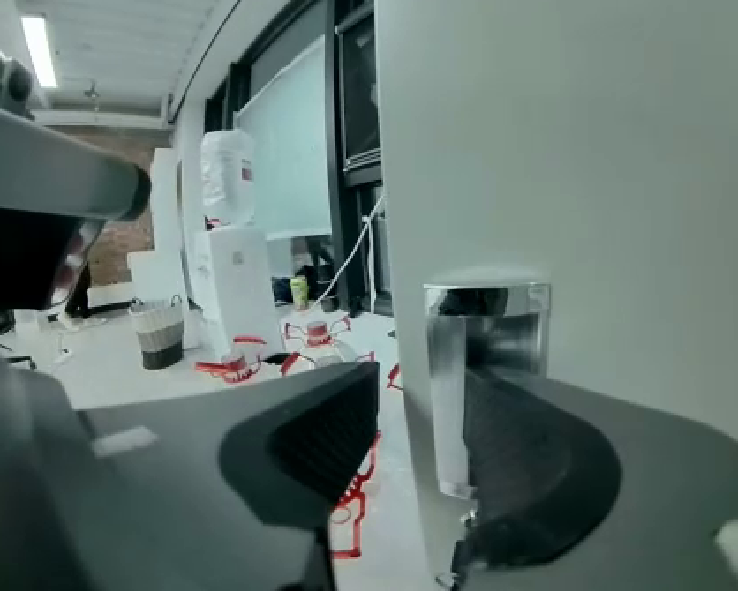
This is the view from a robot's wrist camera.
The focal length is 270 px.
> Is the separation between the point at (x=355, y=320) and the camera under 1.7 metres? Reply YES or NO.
YES
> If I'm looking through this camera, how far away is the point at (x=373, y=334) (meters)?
~1.08 metres
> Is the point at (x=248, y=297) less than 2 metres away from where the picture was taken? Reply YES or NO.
YES
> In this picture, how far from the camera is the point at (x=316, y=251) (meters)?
~1.65 metres
